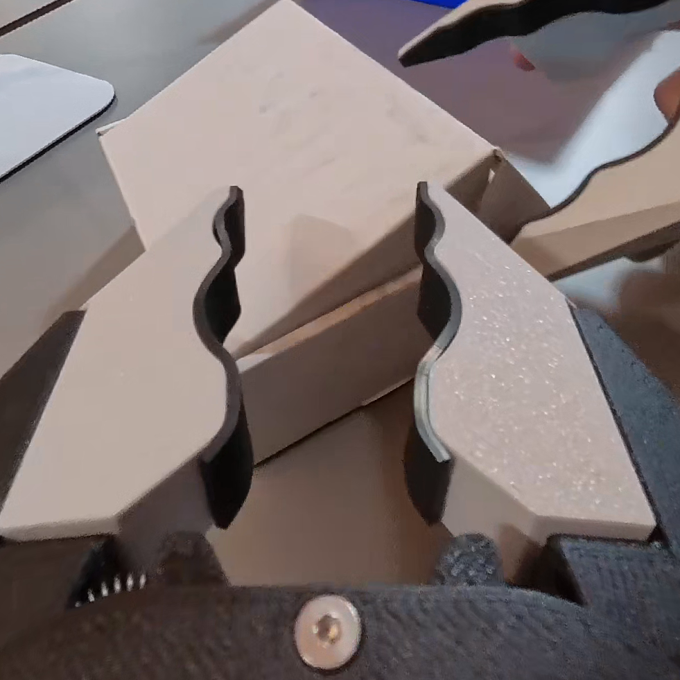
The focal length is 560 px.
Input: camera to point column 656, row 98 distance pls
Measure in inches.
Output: about 7.9 in
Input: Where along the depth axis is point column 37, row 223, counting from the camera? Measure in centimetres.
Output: about 28.9 cm
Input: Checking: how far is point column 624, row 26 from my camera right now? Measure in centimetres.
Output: about 18.3 cm
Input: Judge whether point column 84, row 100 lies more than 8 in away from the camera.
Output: yes
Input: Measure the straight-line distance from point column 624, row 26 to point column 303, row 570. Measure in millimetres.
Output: about 210 mm
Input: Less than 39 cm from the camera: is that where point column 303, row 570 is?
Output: yes
